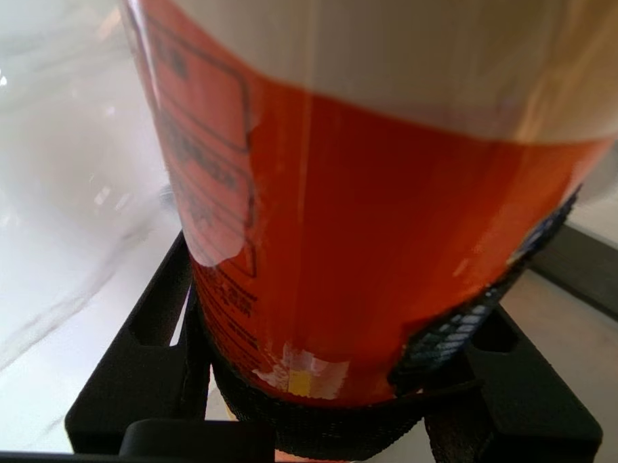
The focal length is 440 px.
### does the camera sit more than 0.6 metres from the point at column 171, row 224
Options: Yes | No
No

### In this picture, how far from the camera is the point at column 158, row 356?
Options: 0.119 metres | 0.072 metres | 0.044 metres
0.072 metres

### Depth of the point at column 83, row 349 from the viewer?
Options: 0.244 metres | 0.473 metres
0.473 metres

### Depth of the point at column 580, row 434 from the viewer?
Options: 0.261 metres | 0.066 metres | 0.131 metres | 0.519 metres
0.066 metres

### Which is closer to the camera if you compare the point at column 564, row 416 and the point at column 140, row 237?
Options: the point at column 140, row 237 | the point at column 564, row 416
the point at column 564, row 416

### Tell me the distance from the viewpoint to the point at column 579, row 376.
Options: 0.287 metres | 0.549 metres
0.549 metres

